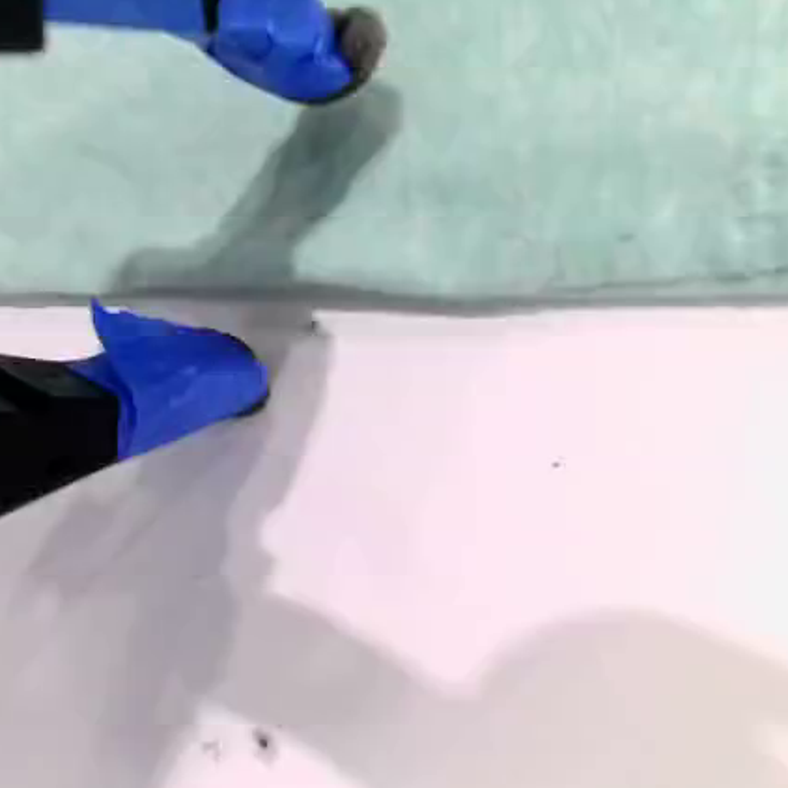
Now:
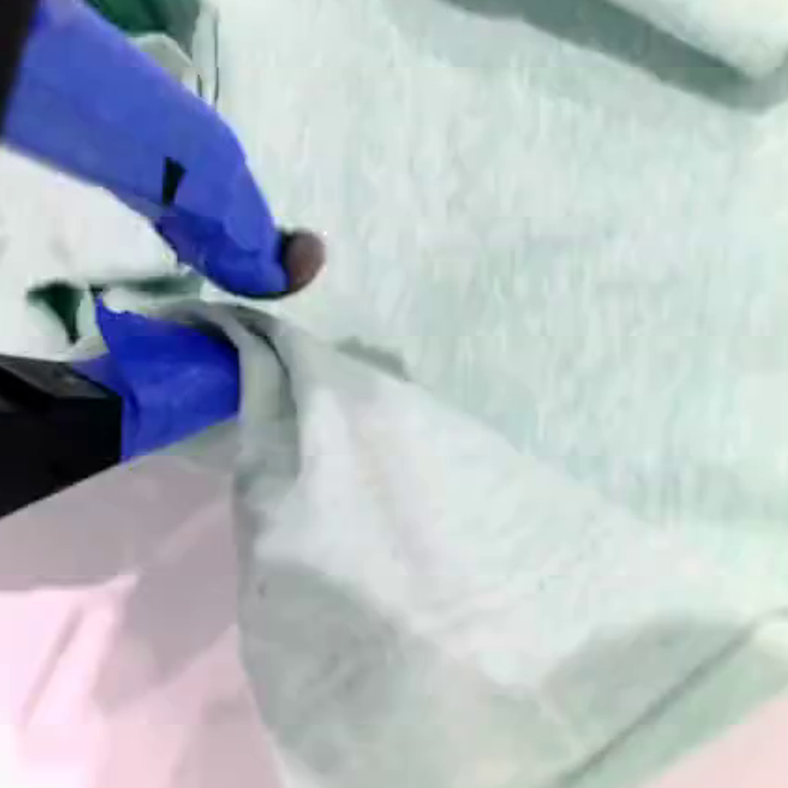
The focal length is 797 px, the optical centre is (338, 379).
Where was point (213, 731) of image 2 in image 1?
[48, 566]
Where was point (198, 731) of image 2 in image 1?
[30, 565]
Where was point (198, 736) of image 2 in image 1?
[28, 571]
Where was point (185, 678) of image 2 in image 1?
[32, 509]
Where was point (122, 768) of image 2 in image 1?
out of view
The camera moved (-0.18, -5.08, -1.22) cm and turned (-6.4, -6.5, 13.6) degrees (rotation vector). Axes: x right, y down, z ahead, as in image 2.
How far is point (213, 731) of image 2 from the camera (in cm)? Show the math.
Same point in image 1: (48, 566)
Lens distortion: too large to triangulate
Estimated depth ~ 17.1 cm
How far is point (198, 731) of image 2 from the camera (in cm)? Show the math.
Same point in image 1: (30, 565)
Lens distortion: too large to triangulate
Estimated depth ~ 17.3 cm
